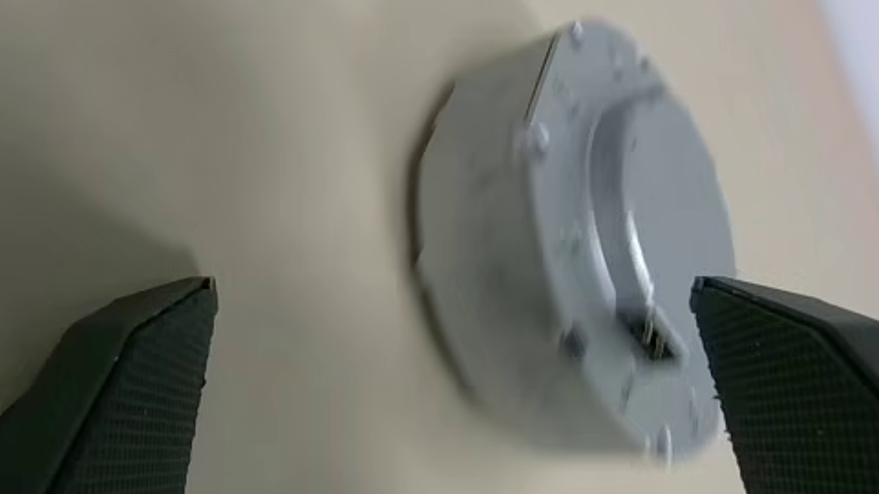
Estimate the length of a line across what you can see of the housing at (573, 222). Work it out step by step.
Actual size ≈ 7.7 cm
Edges: (573, 22), (573, 451)
Size in pixels = 451 - 22 = 429 px
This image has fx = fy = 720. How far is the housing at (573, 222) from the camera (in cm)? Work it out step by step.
Depth = focal length × actual size / size in pixels = 720 × 7.7 / 429 = 12.9 cm
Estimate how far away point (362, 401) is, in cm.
11.5
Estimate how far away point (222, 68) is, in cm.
10.5
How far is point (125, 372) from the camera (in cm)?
6.9
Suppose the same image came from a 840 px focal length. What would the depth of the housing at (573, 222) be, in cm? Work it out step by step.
Depth = focal length × actual size / size in pixels = 840 × 7.7 / 429 = 15.1 cm
